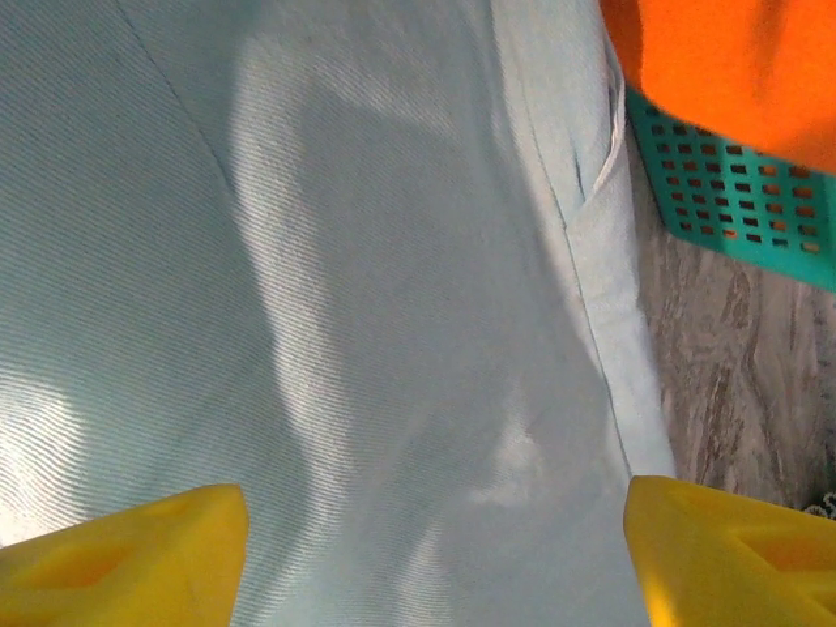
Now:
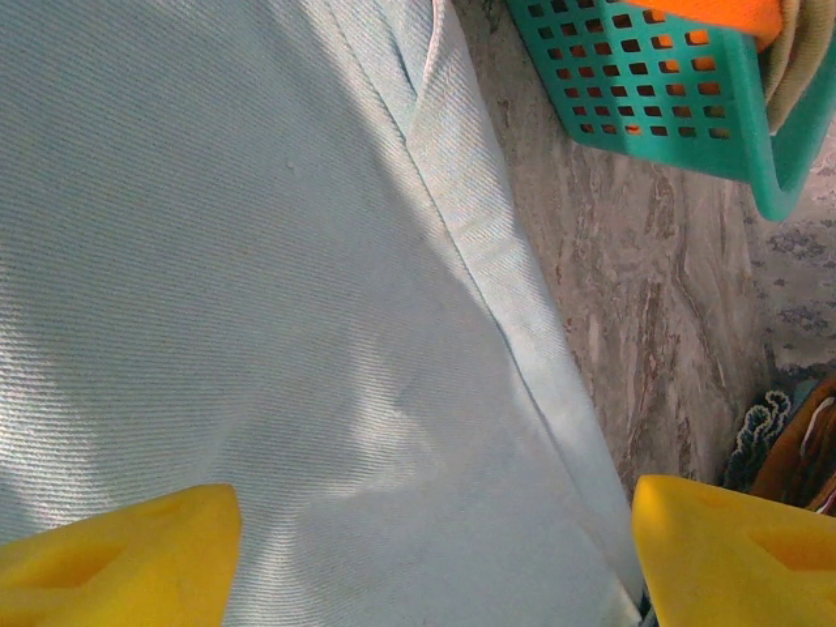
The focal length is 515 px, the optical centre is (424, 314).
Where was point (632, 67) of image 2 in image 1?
[738, 185]
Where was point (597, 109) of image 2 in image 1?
[699, 212]
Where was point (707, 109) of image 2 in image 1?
[801, 227]
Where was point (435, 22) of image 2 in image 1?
[612, 150]
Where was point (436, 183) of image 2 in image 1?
[582, 261]
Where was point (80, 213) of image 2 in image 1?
[363, 257]
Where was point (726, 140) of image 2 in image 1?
[816, 253]
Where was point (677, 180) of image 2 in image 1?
[754, 277]
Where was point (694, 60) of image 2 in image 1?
[794, 188]
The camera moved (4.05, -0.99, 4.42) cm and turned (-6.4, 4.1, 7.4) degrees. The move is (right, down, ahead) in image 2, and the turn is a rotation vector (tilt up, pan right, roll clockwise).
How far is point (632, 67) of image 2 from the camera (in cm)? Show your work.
In image 1: (738, 185)
Lens distortion: small
Corrected for the turn = (738, 185) rotated by (6.4, -4.1, -7.4) degrees = (678, 91)
Shift in x = 678 − 632 = 46 px
Pixels from centre = 678 − 424 = 254 px
Depth = (focal length × move right − pixels from centre × move ahead) ÷ shift = (515 × 4.05 − 254 × 4.42) ÷ 46 = (2085.75 − 1122.68) ÷ 46 = 963.07 ÷ 46 = 20.9 cm
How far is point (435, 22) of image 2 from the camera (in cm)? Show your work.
In image 1: (612, 150)
Lens distortion: small
Corrected for the turn = (612, 150) rotated by (6.4, -4.1, -7.4) degrees = (552, 67)
Shift in x = 552 − 435 = 117 px
Pixels from centre = 552 − 424 = 128 px
Depth = (focal length × move right − pixels from centre × move ahead) ÷ shift = (515 × 4.05 − 128 × 4.42) ÷ 117 = (2085.75 − 565.76) ÷ 117 = 1519.99 ÷ 117 = 13.0 cm
